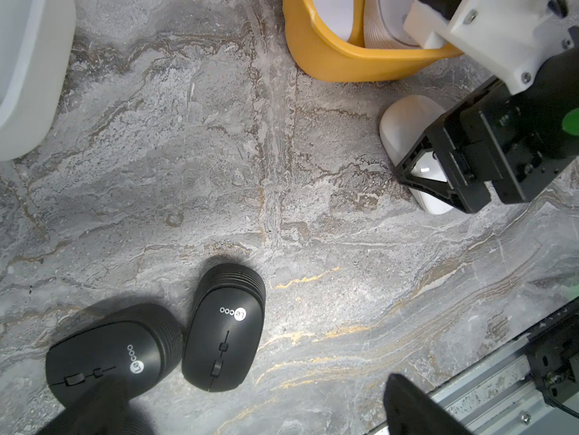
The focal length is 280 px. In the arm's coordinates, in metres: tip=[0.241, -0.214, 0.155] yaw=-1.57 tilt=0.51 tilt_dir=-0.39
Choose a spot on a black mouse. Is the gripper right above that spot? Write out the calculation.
Black mouse: at (226, 324)
Spot straight below the gripper: (224, 310)
Offset right in the image ≈ 0.001 m
Offset up in the image ≈ -0.011 m
Image right, in the arm's axes = (cos(yaw), sin(yaw)) = (cos(-1.57), sin(-1.57)) = (0.001, -1.000)
Image up, in the arm's axes = (-sin(yaw), cos(yaw)) = (1.000, 0.001)
Move = offset right * image right + offset up * image up = 0.001 * (0.001, -1.000) + (-0.011) * (1.000, 0.001) = (-0.011, -0.001) m
New position = tip + move = (0.241, -0.214) + (-0.011, -0.001) = (0.230, -0.215) m
Distance to move = sqrt((-0.011)^2 + (-0.001)^2) = 0.011 m
Lined up (within 0.02 m)? 0.011 < 0.02, so yes
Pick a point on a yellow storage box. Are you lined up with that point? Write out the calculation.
Yellow storage box: at (331, 59)
Spot straight below the gripper: (224, 310)
Offset right in the image ≈ 0.077 m
Offset up in the image ≈ 0.173 m
Image right, in the arm's axes = (cos(yaw), sin(yaw)) = (cos(-1.57), sin(-1.57)) = (0.001, -1.000)
Image up, in the arm's axes = (-sin(yaw), cos(yaw)) = (1.000, 0.001)
Move = offset right * image right + offset up * image up = 0.077 * (0.001, -1.000) + 0.173 * (1.000, 0.001) = (0.173, -0.077) m
New position = tip + move = (0.241, -0.214) + (0.173, -0.077) = (0.414, -0.291) m
Distance to move = sqrt(0.173^2 + (-0.077)^2) = 0.189 m
Lined up (within 0.02 m)? 0.189 >= 0.02, so no
